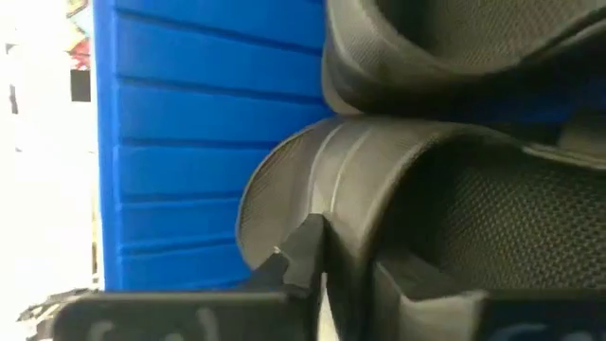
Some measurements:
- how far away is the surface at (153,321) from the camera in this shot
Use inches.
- approximately 1.4 in
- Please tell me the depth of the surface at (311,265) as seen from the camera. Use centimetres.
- approximately 6.8 cm
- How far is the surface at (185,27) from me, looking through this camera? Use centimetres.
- approximately 16.1 cm
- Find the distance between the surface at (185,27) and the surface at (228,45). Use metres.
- approximately 0.024 m
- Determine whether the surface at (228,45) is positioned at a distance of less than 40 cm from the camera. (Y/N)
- Y
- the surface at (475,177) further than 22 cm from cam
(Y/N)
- N
